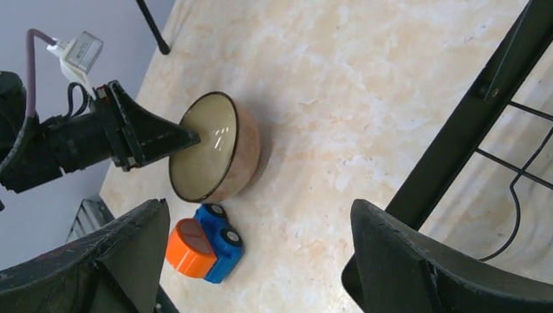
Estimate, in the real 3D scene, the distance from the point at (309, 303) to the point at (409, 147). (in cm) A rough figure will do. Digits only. 17
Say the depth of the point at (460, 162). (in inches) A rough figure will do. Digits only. 10
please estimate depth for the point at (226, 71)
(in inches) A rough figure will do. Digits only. 21
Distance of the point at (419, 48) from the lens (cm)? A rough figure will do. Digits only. 34
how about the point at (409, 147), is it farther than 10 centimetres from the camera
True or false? True.
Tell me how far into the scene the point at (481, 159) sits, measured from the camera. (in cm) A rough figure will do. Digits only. 28
